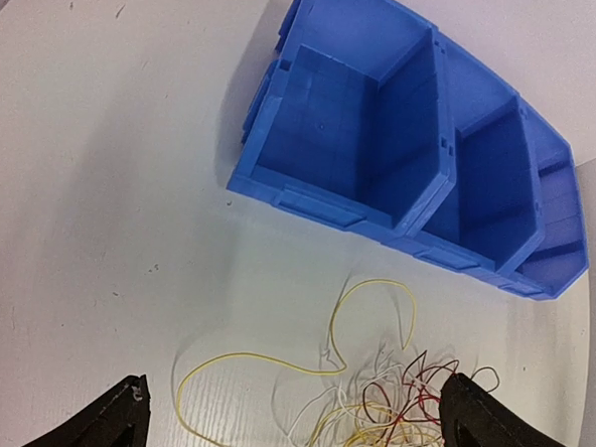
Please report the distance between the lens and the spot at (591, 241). It's 60.7 centimeters away.
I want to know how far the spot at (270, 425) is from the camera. It's about 25.6 centimeters away.
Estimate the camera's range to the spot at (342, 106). 37.3 centimeters.
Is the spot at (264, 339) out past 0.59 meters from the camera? Nope.
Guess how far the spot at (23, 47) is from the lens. I'd say 24.6 centimeters.
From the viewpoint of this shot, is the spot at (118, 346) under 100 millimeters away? Nope.
